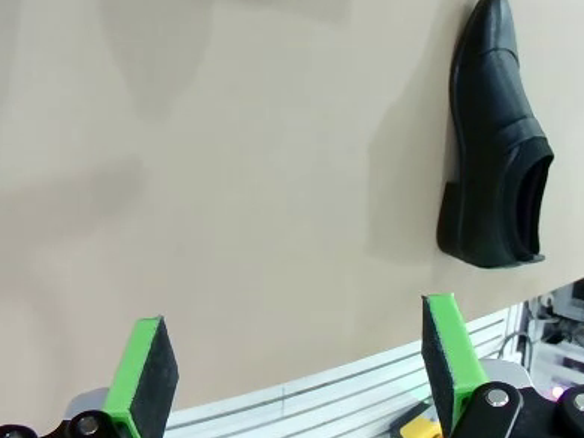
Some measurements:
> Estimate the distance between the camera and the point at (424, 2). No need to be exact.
46 cm
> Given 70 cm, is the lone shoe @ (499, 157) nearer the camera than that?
yes
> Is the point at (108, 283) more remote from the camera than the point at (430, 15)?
no
